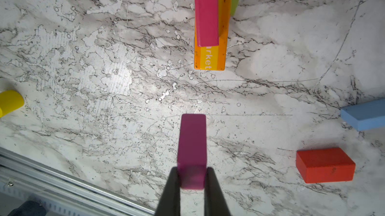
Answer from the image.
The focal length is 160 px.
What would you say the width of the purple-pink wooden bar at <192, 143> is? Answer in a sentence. The purple-pink wooden bar at <192, 143> measures 1.5 cm across.
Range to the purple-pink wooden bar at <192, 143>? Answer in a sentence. Along the camera's viewing axis, the purple-pink wooden bar at <192, 143> is 8.6 cm out.
